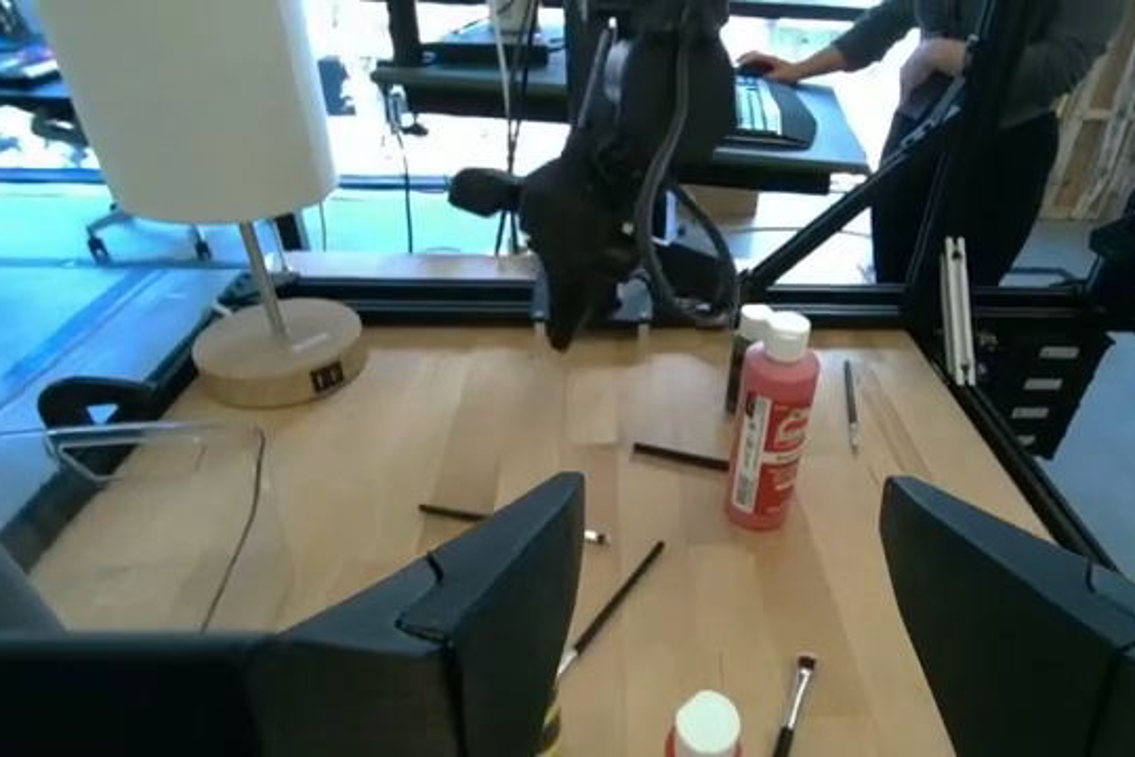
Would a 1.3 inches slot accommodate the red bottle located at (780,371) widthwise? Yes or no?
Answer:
no
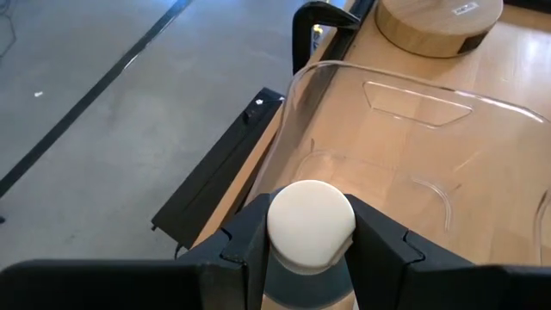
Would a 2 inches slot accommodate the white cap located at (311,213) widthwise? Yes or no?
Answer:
yes
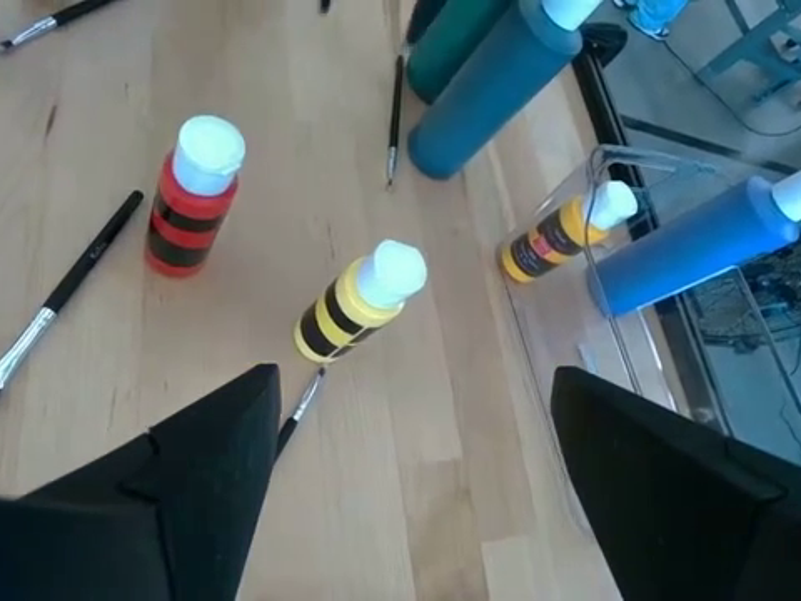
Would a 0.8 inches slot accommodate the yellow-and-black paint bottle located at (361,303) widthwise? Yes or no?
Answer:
no
